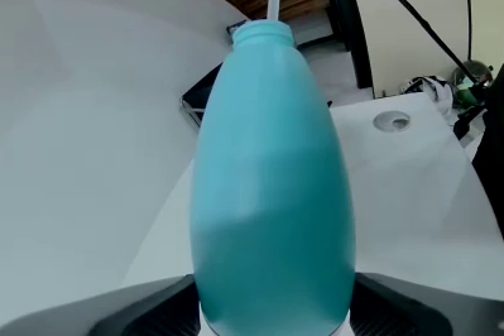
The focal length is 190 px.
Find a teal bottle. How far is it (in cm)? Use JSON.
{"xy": [272, 236], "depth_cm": 5.7}
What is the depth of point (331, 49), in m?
3.036
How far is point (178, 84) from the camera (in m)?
1.272
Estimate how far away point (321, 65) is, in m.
2.679
